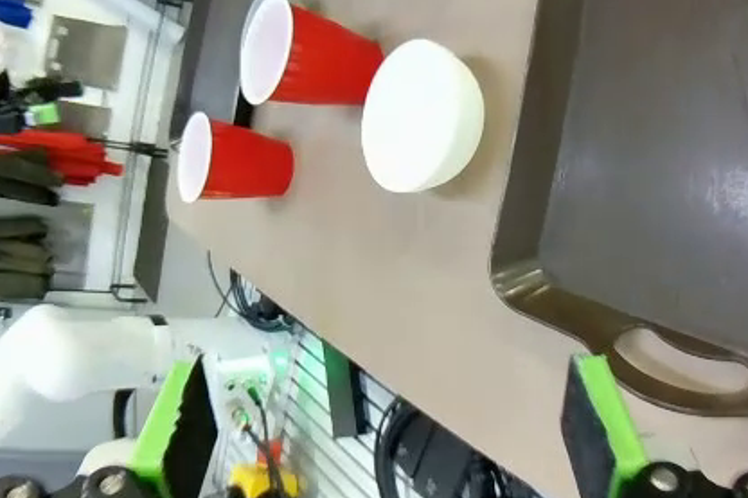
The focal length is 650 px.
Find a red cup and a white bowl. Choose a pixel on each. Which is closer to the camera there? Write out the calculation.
Red cup: at (301, 56), depth: about 52.6 cm
White bowl: at (425, 110), depth: about 45.1 cm
Compare the depths: 45.1 < 52.6
Closer to the camera: white bowl
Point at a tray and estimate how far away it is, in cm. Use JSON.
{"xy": [727, 182], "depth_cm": 30.7}
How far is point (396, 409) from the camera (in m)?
0.717
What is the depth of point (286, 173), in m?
0.719
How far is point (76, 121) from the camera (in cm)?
380.7
